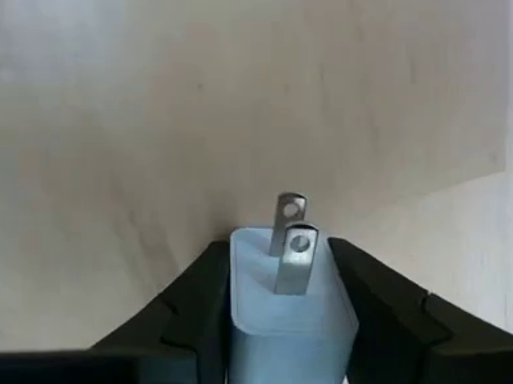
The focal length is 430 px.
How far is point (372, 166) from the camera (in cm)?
10.7
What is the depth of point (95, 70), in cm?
8.8
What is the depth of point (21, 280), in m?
0.106
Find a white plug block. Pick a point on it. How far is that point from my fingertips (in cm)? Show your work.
Where the fingertips would meet: pixel (288, 264), depth ≈ 10.9 cm
White plug block: pixel (295, 330), depth ≈ 7.6 cm
Ahead = object depth − fingertip depth = 7.6 − 10.9 = -3.3 cm
Right of the fingertips ≈ -0.2 cm
Down from the fingertips ≈ 0.6 cm
Total distance = √(ahead² + right² + down²) = √((-3.3)² + (-0.2)² + 0.6²) = 3.4 cm
